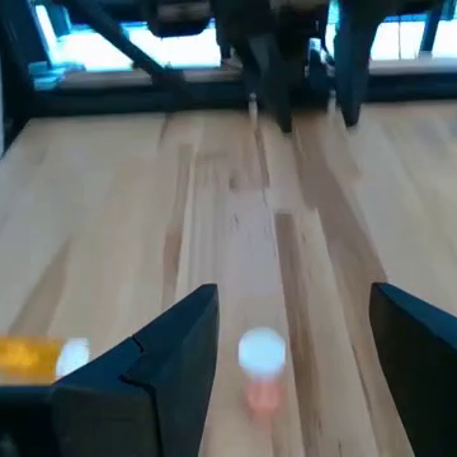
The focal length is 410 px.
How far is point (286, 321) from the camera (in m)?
0.31
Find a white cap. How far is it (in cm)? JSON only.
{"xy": [260, 351], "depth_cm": 22.7}
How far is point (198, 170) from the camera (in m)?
0.46
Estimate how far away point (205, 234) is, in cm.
38.5
